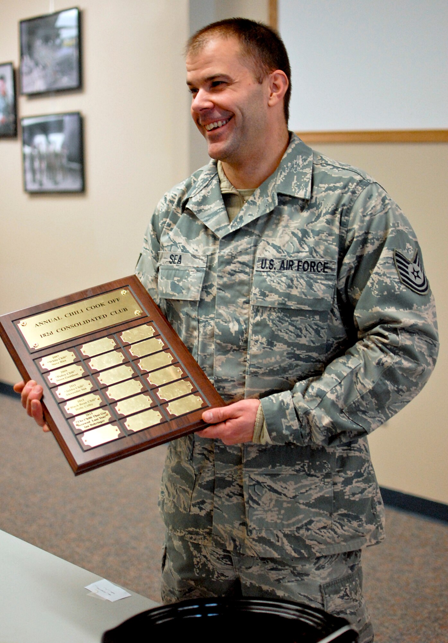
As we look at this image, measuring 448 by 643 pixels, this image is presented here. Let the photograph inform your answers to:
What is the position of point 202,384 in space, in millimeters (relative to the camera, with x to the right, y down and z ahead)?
(-42, 122, 1181)

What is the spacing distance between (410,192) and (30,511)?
2.19m

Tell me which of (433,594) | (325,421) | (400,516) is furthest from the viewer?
(400,516)

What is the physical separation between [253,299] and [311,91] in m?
1.89

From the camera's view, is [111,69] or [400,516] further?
[111,69]

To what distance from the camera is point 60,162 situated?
3.92 meters

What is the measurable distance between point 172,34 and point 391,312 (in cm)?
258

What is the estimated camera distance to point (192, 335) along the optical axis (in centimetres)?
130

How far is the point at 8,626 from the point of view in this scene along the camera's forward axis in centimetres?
97

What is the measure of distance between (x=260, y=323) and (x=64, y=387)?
0.39m

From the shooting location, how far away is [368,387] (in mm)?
1111

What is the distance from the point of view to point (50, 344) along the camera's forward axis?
1.18 metres

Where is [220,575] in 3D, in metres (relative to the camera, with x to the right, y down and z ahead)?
(-0.01, 0.53, 1.28)

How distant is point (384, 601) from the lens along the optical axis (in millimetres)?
2160

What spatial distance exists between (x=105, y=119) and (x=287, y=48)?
1.31 meters

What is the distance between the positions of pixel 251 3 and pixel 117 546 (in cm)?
255

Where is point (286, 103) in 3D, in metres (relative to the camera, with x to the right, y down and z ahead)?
(0.13, -0.46, 1.29)

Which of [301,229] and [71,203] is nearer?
[301,229]

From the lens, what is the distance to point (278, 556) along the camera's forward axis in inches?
47.8

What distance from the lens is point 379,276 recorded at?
1.11m

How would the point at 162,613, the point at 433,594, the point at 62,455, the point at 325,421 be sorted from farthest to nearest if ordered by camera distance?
the point at 62,455, the point at 433,594, the point at 325,421, the point at 162,613

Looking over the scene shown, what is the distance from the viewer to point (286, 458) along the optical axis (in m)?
1.23

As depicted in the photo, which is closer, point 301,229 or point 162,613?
point 162,613
